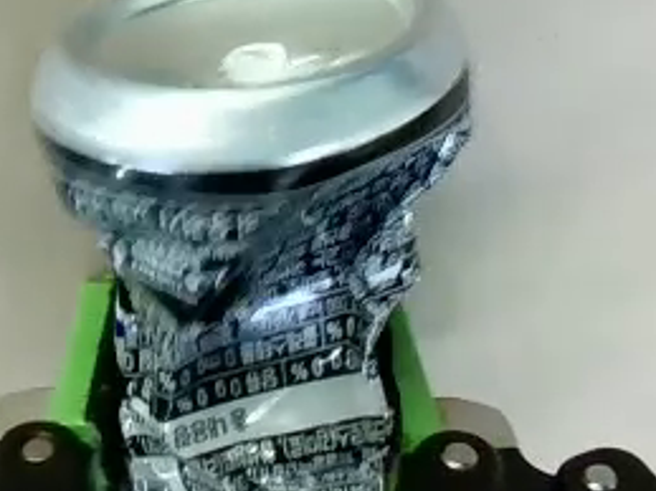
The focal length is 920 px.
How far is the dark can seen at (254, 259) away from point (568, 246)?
~0.077 m.
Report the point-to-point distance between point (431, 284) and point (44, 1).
~0.082 m.
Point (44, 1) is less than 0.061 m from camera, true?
No.
